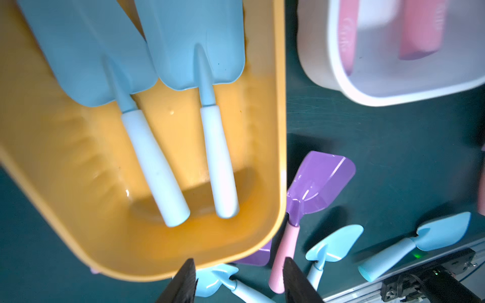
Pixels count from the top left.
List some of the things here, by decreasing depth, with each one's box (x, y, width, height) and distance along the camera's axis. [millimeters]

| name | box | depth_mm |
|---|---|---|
| light blue toy trowel | [305, 224, 58, 66] | 272 |
| purple toy scoop | [233, 240, 39, 26] | 237 |
| pink toy shovel | [269, 151, 87, 142] | 203 |
| light blue toy trowel | [135, 0, 110, 218] | 137 |
| yellow plastic bin | [0, 0, 286, 281] | 134 |
| light blue toy trowel | [17, 0, 173, 227] | 126 |

